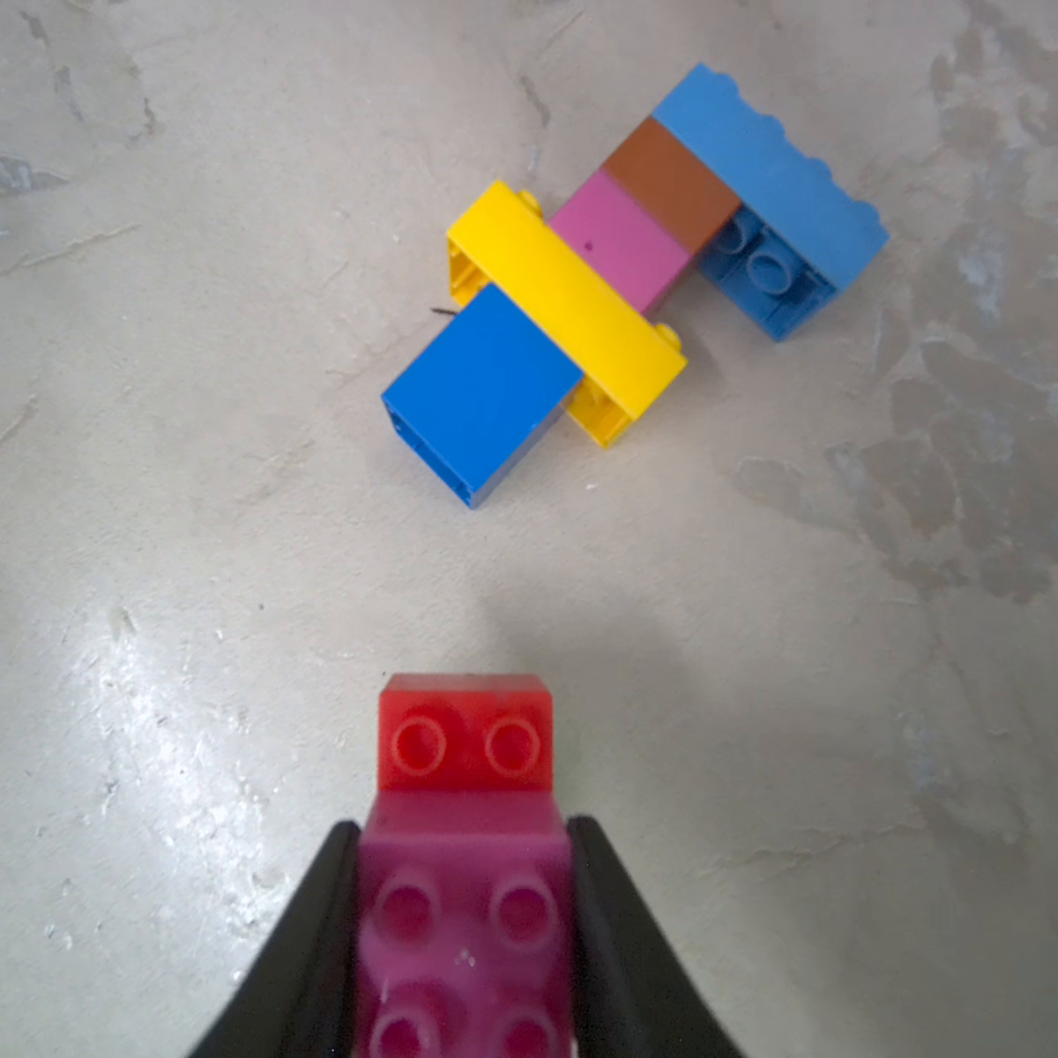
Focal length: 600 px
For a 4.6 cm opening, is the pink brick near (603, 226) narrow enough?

Yes

